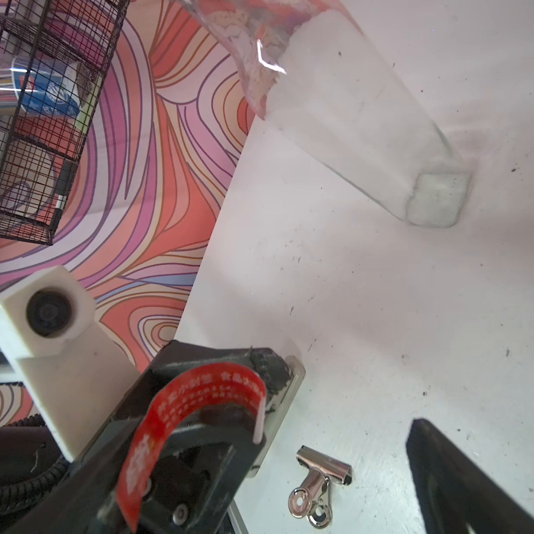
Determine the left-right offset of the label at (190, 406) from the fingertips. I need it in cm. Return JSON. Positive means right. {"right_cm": -3}
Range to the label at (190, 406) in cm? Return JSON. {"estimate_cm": 10}
